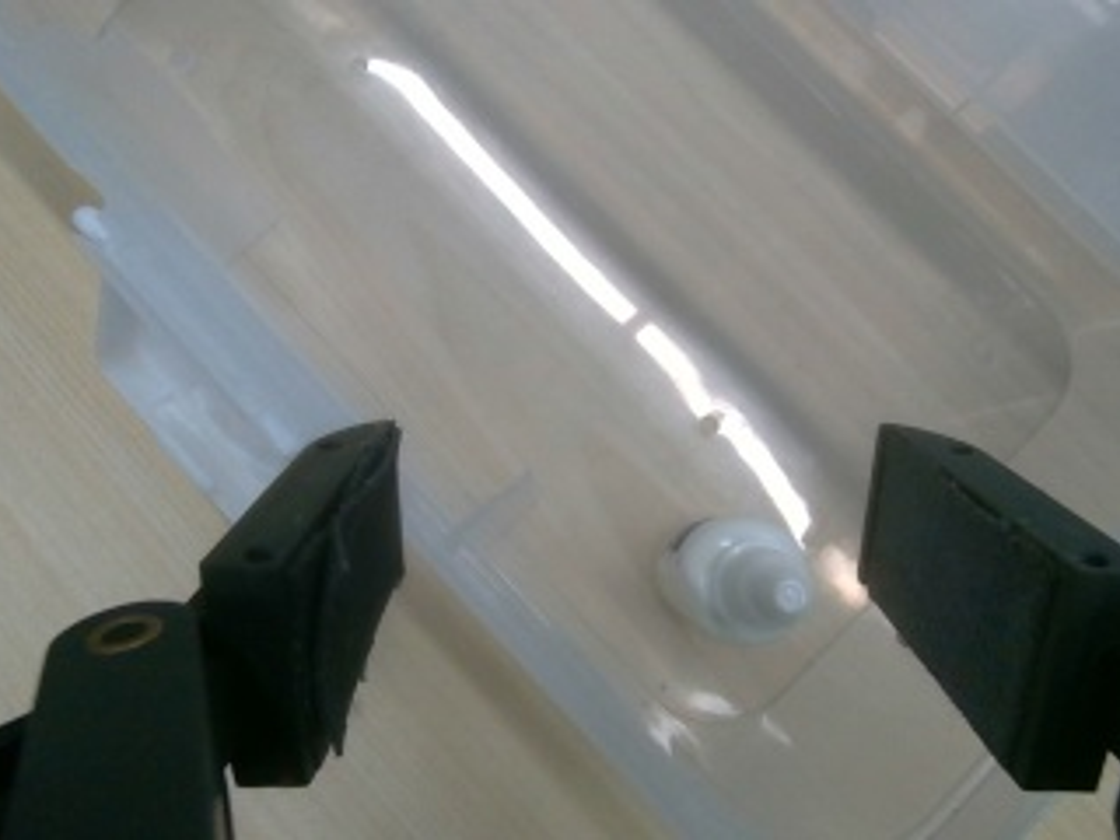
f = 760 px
- the box depth estimate: 10 inches.
- the small white knob camera depth: 9 inches.
